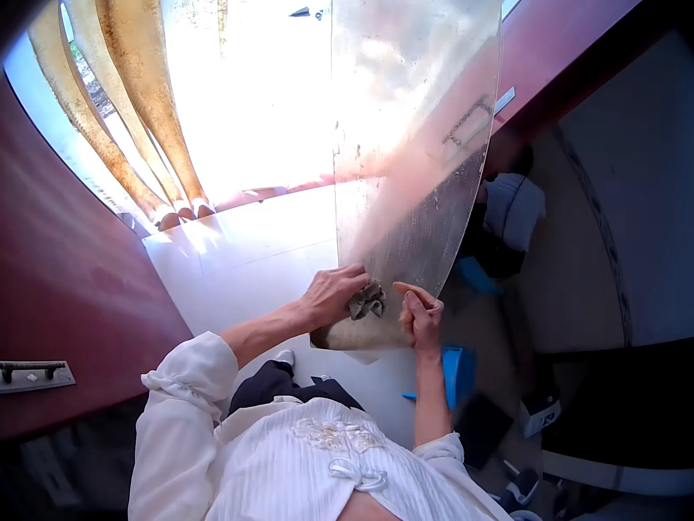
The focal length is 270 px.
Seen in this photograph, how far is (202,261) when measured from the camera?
1.382 m

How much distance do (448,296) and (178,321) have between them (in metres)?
1.511

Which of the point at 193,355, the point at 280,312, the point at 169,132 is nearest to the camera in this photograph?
the point at 193,355

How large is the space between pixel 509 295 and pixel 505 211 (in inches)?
22.94

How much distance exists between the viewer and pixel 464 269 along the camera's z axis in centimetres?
136.0

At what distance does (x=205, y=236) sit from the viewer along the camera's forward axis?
1477 mm

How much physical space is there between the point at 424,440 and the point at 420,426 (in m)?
0.026

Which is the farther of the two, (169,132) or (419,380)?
(169,132)

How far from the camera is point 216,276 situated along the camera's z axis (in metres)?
1.378

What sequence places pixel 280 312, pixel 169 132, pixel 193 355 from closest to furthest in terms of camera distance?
pixel 193 355 < pixel 280 312 < pixel 169 132

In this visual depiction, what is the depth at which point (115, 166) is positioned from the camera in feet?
2.573

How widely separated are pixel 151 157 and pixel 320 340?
1.042 metres

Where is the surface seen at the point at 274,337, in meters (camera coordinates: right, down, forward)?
(-0.102, 0.108, 0.357)

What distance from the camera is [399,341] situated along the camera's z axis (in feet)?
1.475

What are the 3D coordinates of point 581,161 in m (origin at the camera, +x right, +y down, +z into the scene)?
(1.300, -0.585, 0.987)

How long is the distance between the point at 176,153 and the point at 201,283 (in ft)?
2.323

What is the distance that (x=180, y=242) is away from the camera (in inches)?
57.64

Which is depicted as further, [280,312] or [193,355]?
[280,312]

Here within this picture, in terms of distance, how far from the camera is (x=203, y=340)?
29.4 centimetres

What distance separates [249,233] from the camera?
1.488 metres

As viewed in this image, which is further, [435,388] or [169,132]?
[169,132]

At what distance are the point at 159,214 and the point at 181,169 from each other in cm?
42.5

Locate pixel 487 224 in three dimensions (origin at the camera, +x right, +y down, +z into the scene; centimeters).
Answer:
(75.7, -20.6, 130.1)
